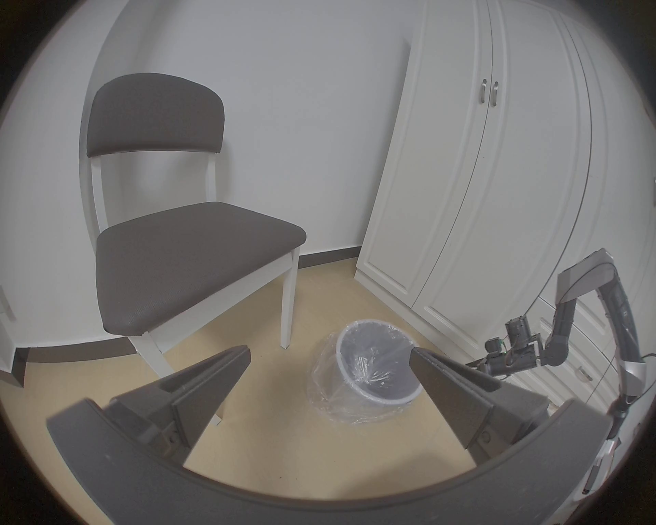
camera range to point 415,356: 7.9cm
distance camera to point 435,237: 64.4cm
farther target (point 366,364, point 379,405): Point 366,364
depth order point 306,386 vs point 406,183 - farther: Point 406,183
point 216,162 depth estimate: 53.2cm
